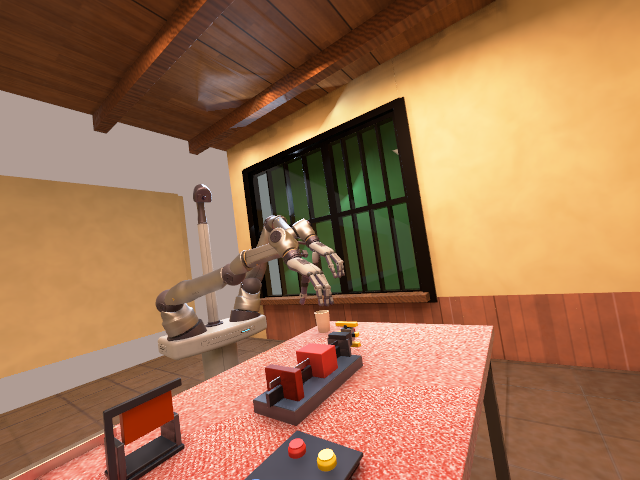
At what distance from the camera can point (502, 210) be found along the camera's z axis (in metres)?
2.297

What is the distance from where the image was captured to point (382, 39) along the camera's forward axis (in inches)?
90.25

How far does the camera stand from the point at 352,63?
2.797 meters

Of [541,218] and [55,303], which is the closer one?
[541,218]

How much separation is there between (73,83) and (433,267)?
12.482 ft

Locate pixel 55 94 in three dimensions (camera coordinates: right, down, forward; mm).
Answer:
(-2568, -1413, 2646)

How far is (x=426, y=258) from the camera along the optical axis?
2636 millimetres

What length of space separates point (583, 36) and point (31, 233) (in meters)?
7.071

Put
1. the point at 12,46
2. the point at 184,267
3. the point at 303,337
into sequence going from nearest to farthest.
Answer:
1. the point at 303,337
2. the point at 12,46
3. the point at 184,267

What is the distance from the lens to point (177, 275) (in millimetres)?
6099

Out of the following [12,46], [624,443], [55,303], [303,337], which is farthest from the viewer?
[55,303]

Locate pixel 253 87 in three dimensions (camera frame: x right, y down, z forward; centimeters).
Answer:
(-72.1, -165.4, 295.5)

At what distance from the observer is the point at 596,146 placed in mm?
1961

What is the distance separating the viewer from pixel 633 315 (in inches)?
74.13

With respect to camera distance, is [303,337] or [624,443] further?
[624,443]

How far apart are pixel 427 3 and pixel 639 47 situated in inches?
56.53

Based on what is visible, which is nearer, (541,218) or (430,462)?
(430,462)

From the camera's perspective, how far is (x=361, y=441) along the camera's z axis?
44.7 centimetres

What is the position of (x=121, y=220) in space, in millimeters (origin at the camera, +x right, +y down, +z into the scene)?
(-3919, -385, 5381)

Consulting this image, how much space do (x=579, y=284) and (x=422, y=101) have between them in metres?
2.015

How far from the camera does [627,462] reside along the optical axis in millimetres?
1205

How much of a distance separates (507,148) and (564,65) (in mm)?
653

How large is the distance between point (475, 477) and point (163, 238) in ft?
20.951
